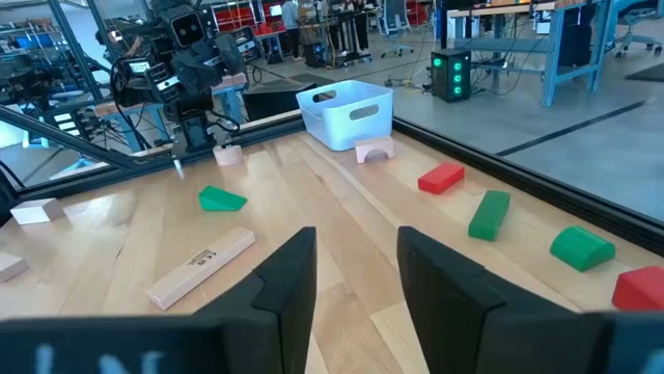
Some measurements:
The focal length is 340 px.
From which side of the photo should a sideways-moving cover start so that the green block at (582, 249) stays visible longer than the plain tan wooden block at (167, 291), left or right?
Left
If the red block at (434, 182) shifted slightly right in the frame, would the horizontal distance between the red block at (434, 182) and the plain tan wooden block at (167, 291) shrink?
No
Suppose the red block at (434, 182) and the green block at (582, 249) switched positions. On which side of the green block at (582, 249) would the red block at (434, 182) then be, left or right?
Right
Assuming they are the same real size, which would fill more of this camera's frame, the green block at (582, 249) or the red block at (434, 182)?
The green block
